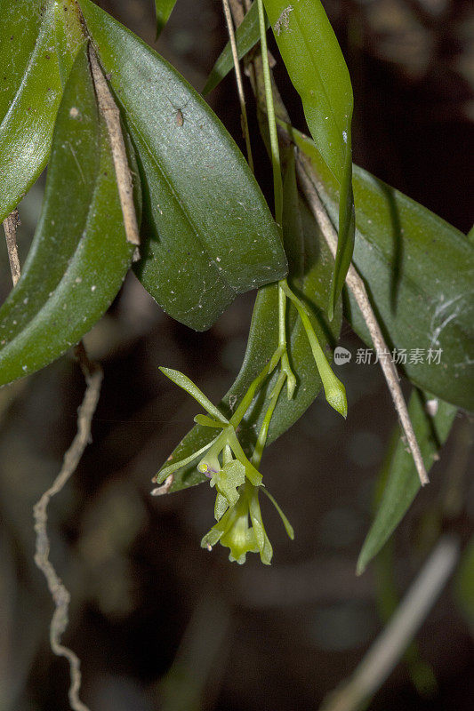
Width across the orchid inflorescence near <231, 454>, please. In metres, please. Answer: approx. 0.040 m
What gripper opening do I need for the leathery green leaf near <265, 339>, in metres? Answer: approx. 0.020 m
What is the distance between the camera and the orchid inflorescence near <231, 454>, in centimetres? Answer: approx. 14.6 cm
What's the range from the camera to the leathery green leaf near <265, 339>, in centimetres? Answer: approx. 16.3 cm
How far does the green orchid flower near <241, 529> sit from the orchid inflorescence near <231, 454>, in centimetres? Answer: approx. 1.9 cm
